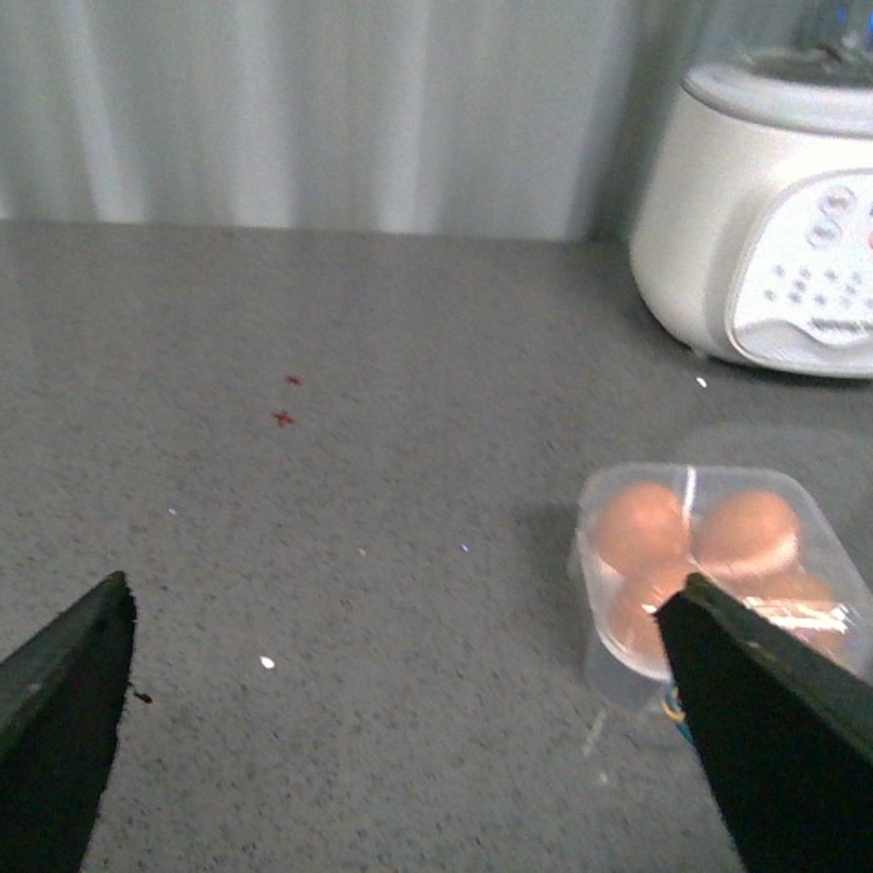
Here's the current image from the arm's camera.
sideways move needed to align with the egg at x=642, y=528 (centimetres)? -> Something like 12.4 centimetres to the right.
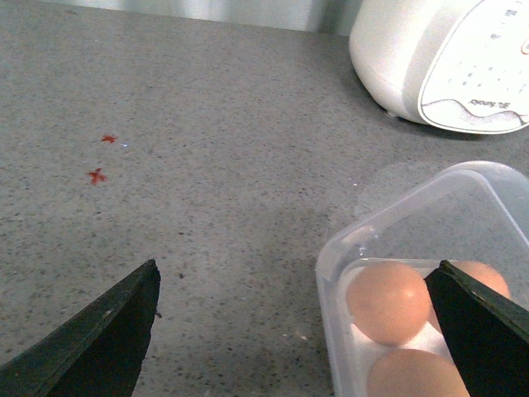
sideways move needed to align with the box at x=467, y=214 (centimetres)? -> Something like 17.6 centimetres to the right.
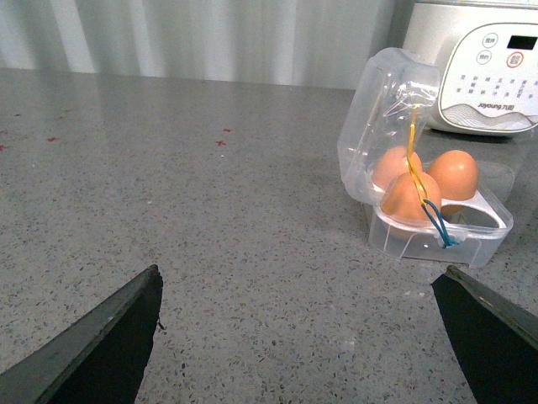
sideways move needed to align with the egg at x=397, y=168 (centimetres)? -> Something like 9.5 centimetres to the right.
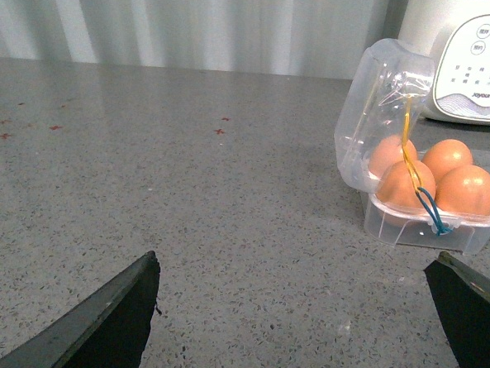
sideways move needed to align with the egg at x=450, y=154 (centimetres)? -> Something like 14.9 centimetres to the right.
